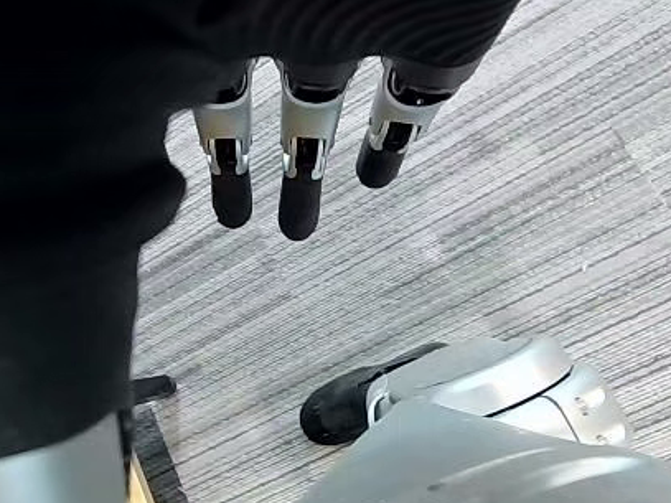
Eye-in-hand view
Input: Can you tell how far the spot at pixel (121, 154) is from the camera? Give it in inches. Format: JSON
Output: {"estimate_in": 1.8}
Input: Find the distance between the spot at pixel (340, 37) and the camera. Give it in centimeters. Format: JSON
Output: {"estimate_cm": 7.1}
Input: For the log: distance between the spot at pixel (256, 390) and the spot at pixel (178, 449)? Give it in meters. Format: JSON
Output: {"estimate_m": 0.118}
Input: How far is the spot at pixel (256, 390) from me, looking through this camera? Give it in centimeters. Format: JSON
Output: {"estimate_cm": 54.9}
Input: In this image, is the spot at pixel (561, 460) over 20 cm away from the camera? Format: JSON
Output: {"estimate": false}
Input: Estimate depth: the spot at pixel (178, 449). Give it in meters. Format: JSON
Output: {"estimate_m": 0.554}
